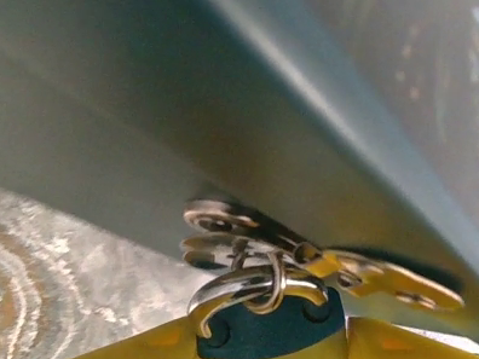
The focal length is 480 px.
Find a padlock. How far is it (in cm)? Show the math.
Location: (283, 342)
Endpoints: (198, 336), (344, 316)
Size in pixels = √((344 − 198)² + (336 − 316)²) = 147 px
True size ≈ 2.6 cm
Distance = focal length × true size ÷ size in pixels = 480 × 2.6 ÷ 147 = 8.5 cm
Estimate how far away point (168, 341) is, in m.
0.08
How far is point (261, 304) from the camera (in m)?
0.08
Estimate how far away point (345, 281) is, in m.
0.08
